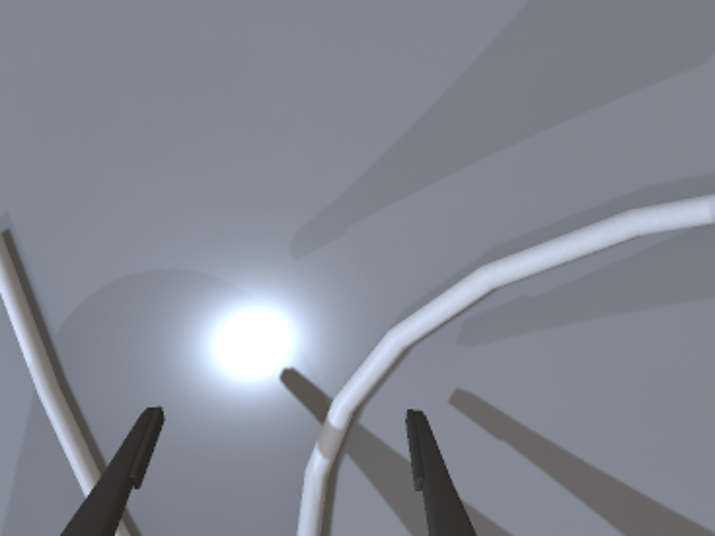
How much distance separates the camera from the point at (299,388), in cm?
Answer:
Somewhere near 13 cm.
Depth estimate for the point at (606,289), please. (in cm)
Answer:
The point at (606,289) sits about 11 cm away.
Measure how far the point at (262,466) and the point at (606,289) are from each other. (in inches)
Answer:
About 4 in apart.
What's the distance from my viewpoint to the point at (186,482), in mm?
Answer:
140 mm or so.
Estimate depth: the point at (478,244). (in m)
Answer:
Somewhere near 0.12 m.
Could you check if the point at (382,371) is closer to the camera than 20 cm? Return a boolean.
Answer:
true
